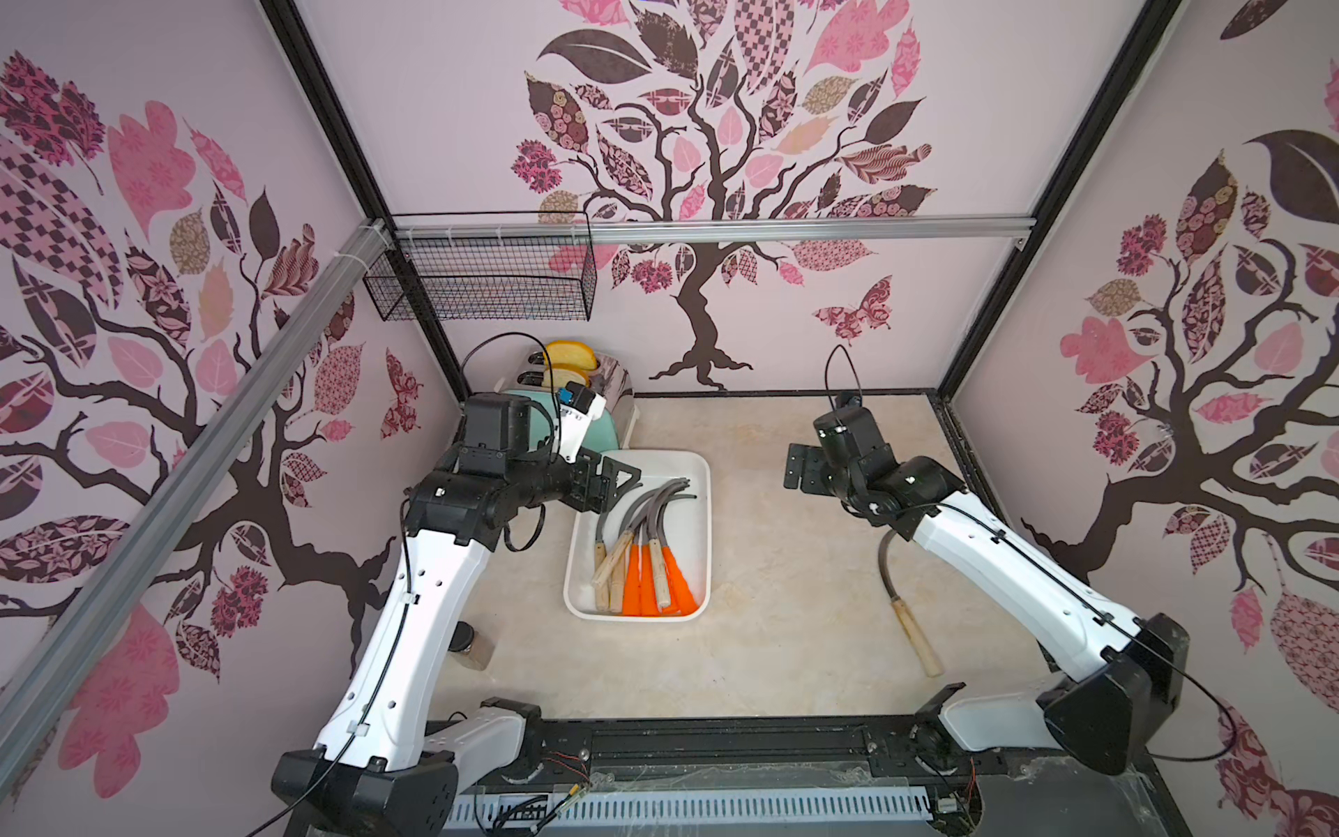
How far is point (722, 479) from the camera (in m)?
1.092
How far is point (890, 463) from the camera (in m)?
0.591
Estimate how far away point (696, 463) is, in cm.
103.0
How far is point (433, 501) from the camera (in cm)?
46.1
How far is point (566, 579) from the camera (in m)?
0.864
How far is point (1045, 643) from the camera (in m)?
0.454
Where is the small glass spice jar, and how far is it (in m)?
(473, 649), 0.787 m
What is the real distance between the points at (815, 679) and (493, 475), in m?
0.621
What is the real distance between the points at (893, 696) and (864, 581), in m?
0.193
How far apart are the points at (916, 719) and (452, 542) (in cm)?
64.5
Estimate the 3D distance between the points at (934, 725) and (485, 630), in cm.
71.5
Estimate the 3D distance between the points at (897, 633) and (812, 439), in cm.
44.5
